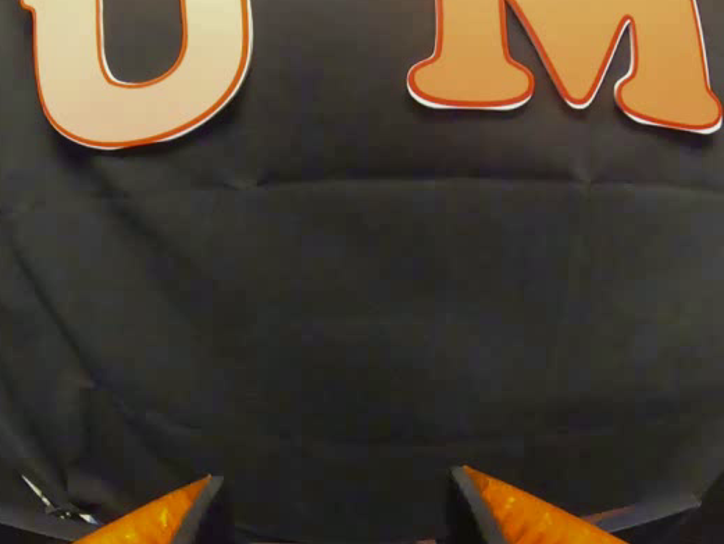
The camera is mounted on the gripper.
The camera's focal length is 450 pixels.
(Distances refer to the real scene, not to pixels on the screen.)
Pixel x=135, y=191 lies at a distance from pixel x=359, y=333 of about 323 mm.
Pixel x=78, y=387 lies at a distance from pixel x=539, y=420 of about 679 mm.
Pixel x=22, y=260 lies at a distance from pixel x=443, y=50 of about 603 mm.
